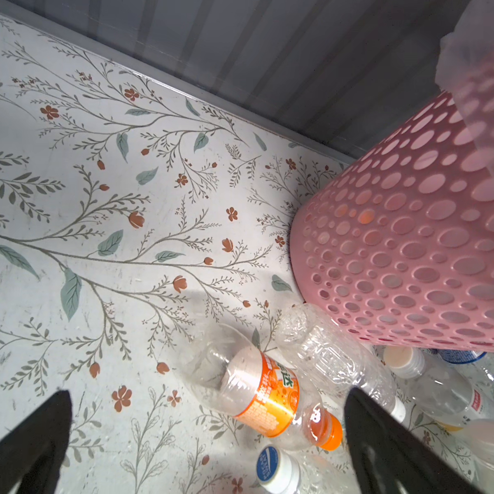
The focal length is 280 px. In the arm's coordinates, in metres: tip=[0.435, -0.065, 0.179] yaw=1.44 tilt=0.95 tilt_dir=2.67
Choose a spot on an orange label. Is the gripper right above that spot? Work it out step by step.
Orange label: at (268, 414)
Where the gripper would land: (120, 388)
Gap right in the picture ≈ 0.109 m
Gap up in the picture ≈ -0.018 m
Picture right, in the arm's axes = (cos(yaw), sin(yaw)) = (cos(1.44), sin(1.44)) = (0.130, 0.991)
Picture up, in the arm's axes = (-sin(yaw), cos(yaw)) = (-0.991, 0.130)
Move = gap right × picture right + gap up × picture up = 0.109 × (0.130, 0.991) + (-0.018) × (-0.991, 0.130) = (0.032, 0.106) m
Target = tip + move = (0.435, -0.065) + (0.032, 0.106) = (0.467, 0.041) m
Length of the move = √(0.032² + 0.106²) = 0.111 m
Lined up (within 0.02 m)? 0.111 ≥ 0.02, so no
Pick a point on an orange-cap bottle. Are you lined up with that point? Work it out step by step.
Orange-cap bottle: at (235, 379)
Where the gripper would land: (120, 388)
Gap right in the picture ≈ 0.078 m
Gap up in the picture ≈ 0.006 m
Picture right, in the arm's axes = (cos(yaw), sin(yaw)) = (cos(1.44), sin(1.44)) = (0.130, 0.991)
Picture up, in the arm's axes = (-sin(yaw), cos(yaw)) = (-0.991, 0.130)
Move = gap right × picture right + gap up × picture up = 0.078 × (0.130, 0.991) + 0.006 × (-0.991, 0.130) = (0.004, 0.078) m
Target = tip + move = (0.435, -0.065) + (0.004, 0.078) = (0.439, 0.013) m
Length of the move = √(0.004² + 0.078²) = 0.078 m
Lined up (within 0.02 m)? 0.078 ≥ 0.02, so no
